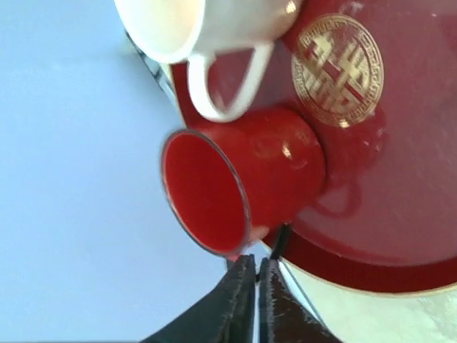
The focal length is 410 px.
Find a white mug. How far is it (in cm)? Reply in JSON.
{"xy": [249, 12], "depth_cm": 22.9}
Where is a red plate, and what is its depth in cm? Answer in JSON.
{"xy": [448, 67], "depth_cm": 21.7}
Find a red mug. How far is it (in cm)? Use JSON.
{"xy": [244, 165], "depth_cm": 24.5}
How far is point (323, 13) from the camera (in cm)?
25.6
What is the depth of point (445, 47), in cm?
21.5
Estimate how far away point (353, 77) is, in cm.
25.8
